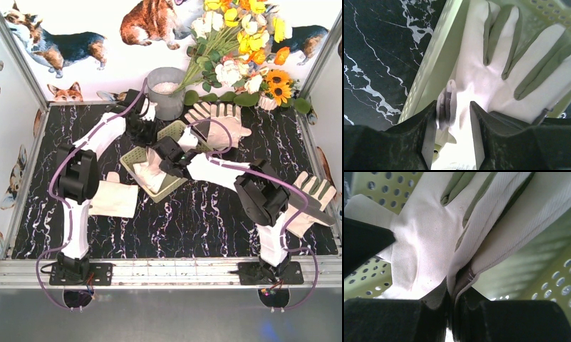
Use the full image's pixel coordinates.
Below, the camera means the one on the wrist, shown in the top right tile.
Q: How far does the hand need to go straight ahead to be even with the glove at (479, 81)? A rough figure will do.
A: 4 cm along the approach axis.
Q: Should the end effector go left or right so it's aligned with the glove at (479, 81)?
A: Right.
